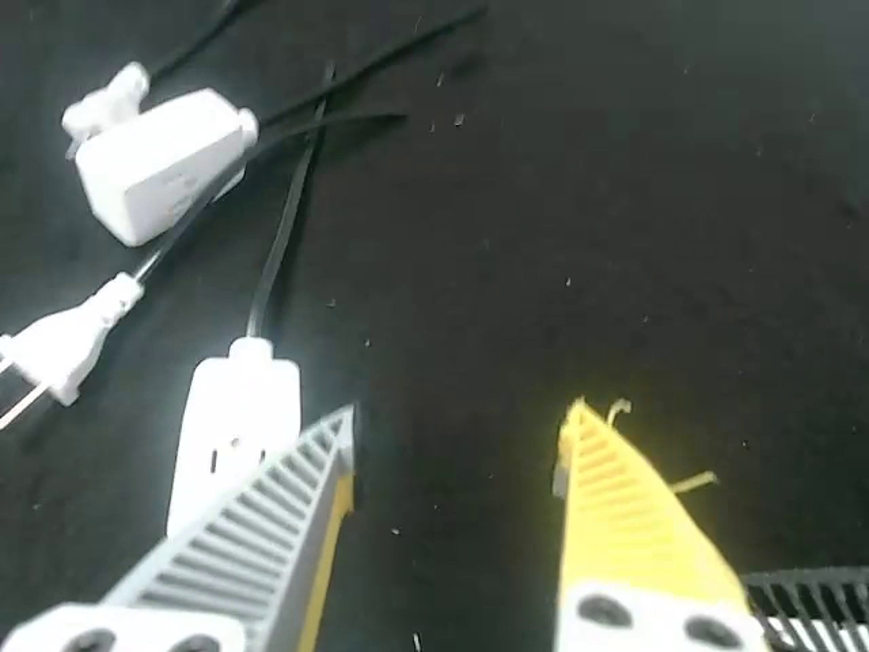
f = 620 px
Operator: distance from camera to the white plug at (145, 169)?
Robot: ~7 in
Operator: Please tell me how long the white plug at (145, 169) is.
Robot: ~2 in
